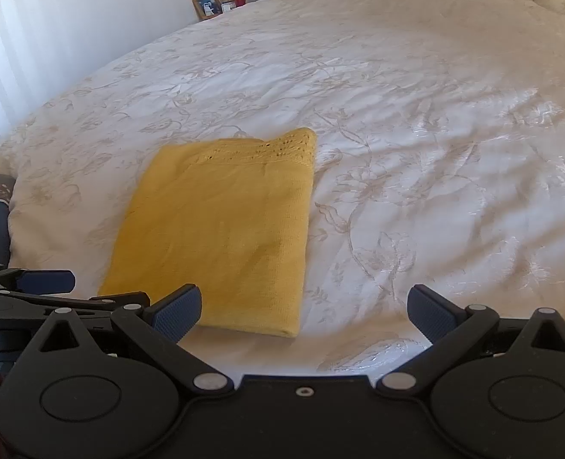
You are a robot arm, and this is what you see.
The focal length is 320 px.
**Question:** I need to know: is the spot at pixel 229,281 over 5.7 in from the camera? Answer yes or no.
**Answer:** yes

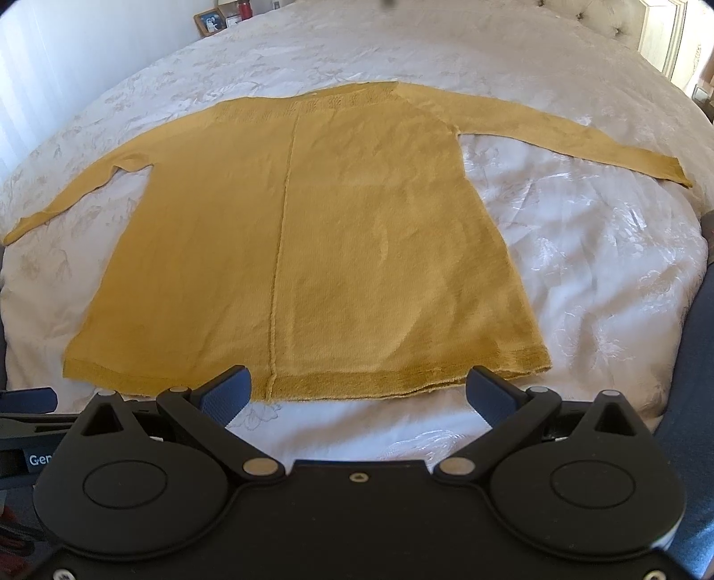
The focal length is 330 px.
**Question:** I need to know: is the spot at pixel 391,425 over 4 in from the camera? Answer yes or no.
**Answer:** yes

